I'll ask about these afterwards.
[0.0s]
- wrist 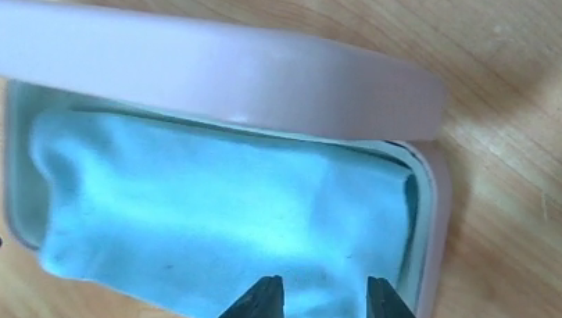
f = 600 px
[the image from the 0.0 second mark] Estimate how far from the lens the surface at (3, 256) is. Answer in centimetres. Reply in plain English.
The surface at (3, 256) sits 26.6 cm from the camera.
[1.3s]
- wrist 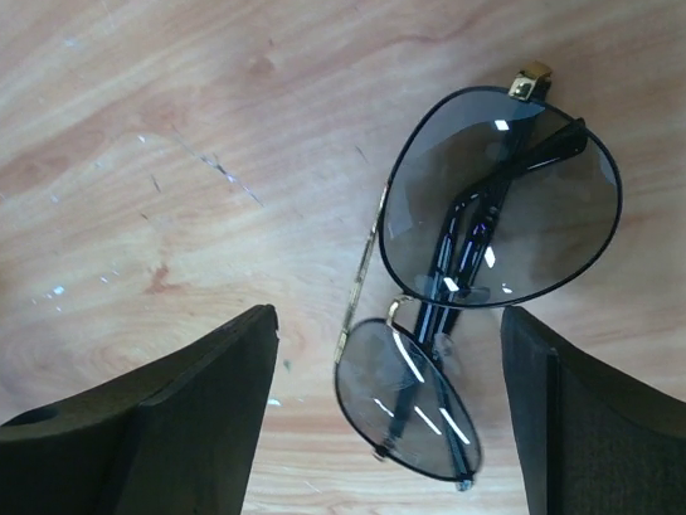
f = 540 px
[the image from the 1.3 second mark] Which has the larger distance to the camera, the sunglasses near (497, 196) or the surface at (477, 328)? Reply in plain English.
From the camera's viewpoint, the farther of the sunglasses near (497, 196) and the surface at (477, 328) is the surface at (477, 328).
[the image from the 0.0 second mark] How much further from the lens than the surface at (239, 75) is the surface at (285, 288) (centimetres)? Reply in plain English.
Relative to the camera, the surface at (285, 288) is deeper than the surface at (239, 75) by 9.0 cm.
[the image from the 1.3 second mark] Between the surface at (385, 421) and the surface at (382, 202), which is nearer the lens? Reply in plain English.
Comparing the surface at (382, 202) and the surface at (385, 421), the smaller distance from the camera belongs to the surface at (382, 202).
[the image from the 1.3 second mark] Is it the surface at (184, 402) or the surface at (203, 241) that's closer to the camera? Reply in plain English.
Between the surface at (203, 241) and the surface at (184, 402), the nearer to the camera turns out to be the surface at (184, 402).
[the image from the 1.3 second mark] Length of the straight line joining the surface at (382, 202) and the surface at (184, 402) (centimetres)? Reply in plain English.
As the crow flies, the surface at (382, 202) to the surface at (184, 402) is 8.7 cm.
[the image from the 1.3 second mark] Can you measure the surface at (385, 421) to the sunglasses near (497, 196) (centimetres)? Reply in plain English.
The estimated distance from the sunglasses near (497, 196) to the surface at (385, 421) is 10.2 cm.
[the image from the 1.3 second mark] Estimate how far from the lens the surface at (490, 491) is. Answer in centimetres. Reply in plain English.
The surface at (490, 491) has a depth from the camera of 20.2 cm.
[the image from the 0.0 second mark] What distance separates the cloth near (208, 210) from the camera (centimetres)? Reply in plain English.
Relative to the camera, the cloth near (208, 210) sits at a depth of 19.1 cm.
